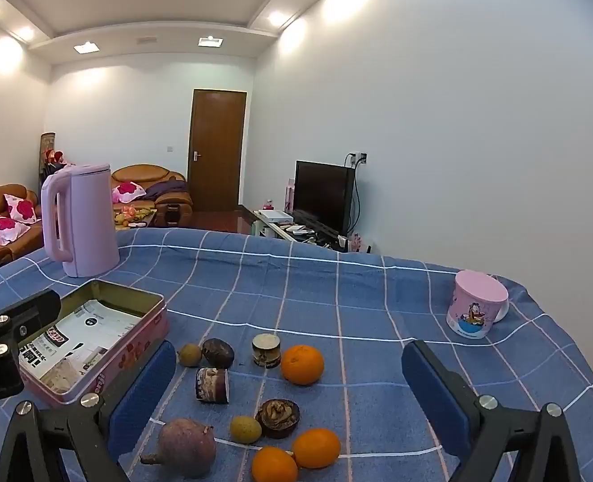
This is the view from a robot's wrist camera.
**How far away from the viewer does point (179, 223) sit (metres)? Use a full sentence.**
Point (179, 223) has a depth from the camera of 3.128 metres.

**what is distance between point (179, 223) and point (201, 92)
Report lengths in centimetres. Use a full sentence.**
A string stretched from point (179, 223) to point (201, 92) would measure 222.5 centimetres.

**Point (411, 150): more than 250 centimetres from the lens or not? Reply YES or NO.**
NO.

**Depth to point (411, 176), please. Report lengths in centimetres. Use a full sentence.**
Point (411, 176) sits 136.4 centimetres from the camera.

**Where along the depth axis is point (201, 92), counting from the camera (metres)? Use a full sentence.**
Point (201, 92) appears at a camera distance of 3.717 metres.

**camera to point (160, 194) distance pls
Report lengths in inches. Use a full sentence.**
From the viewpoint of this photo, point (160, 194) is 125.6 inches away.

